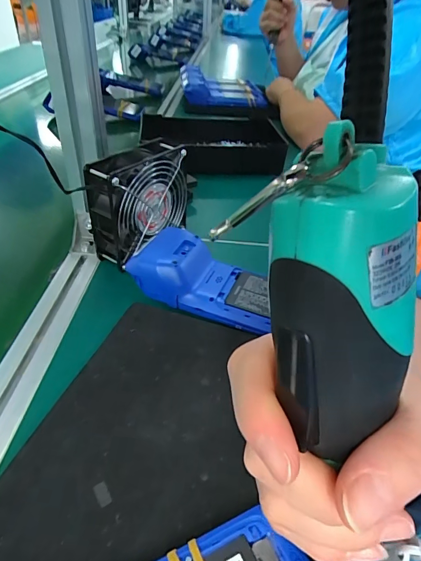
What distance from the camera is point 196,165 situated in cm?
63.6

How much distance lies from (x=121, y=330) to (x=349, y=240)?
297 millimetres

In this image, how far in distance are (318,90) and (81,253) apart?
570 mm

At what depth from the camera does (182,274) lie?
38.0 cm

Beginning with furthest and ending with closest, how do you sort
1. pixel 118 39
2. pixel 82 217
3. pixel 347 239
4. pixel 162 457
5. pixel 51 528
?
pixel 118 39 > pixel 82 217 > pixel 162 457 > pixel 51 528 > pixel 347 239

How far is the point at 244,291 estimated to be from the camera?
1.275ft

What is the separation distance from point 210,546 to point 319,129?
719 mm

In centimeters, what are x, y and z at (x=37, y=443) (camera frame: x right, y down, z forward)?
(-12.2, 11.4, 26.6)

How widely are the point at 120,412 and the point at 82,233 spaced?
0.257 meters

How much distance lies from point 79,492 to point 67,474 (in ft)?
0.051

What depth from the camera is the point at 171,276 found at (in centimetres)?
37.7

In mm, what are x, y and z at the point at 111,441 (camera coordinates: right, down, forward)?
(-71, 116, 272)

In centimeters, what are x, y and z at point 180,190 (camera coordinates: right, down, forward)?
(-3.7, -10.9, 45.5)

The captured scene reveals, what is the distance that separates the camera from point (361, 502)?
0.349 feet

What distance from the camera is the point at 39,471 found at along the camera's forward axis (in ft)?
0.825

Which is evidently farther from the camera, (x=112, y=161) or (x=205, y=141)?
(x=205, y=141)

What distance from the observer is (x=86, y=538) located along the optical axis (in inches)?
8.90

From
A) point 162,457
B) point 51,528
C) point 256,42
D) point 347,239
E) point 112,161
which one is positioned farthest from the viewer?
point 256,42

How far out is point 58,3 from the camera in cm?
33.1

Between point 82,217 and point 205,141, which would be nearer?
point 82,217

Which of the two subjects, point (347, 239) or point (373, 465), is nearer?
point (347, 239)

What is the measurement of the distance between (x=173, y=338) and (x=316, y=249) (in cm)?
27.4

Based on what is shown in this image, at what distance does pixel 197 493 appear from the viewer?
249mm
